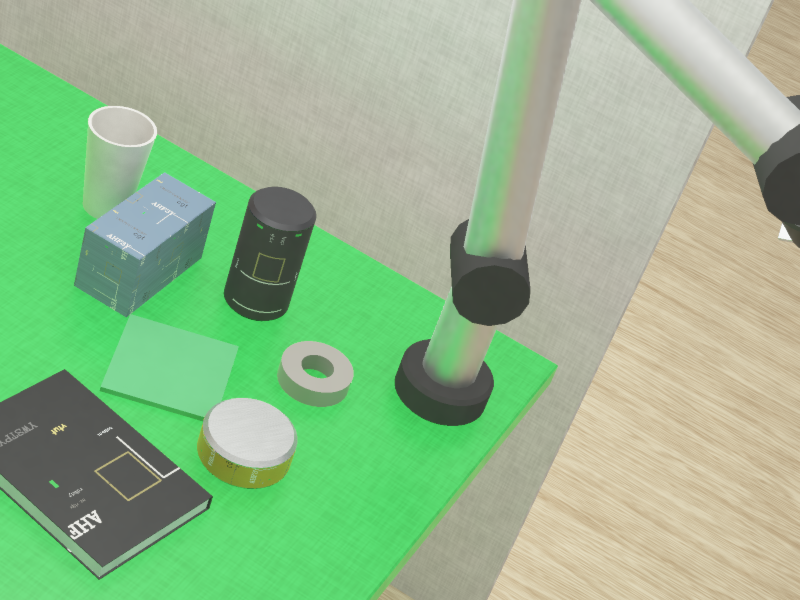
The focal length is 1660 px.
Q1. From where this photo was taken, how far away is the book at (90, 475)?
A1. 4.6 ft

Q2. does the tile at (169, 368) exceed 3 ft in distance from the camera
(Y/N)
A2. Y

Q3. How far from the camera would you say the cup at (115, 156) is?
A3. 5.3 ft

Q4. hey which is further back, the surface at (23, 151) or the surface at (205, 142)
A4. the surface at (205, 142)

Q5. Which is at a greater distance from the camera, the surface at (373, 466) or the surface at (697, 562)?
A5. the surface at (697, 562)

Q6. Estimate the distance from the camera to the can at (269, 253).
A6. 5.1 ft

Q7. Estimate the distance from the camera to the surface at (159, 0).
A7. 6.5 ft

Q8. Compute the norm of the vector from the cup at (115, 156) to the book at (90, 475).
A8. 1.2 ft

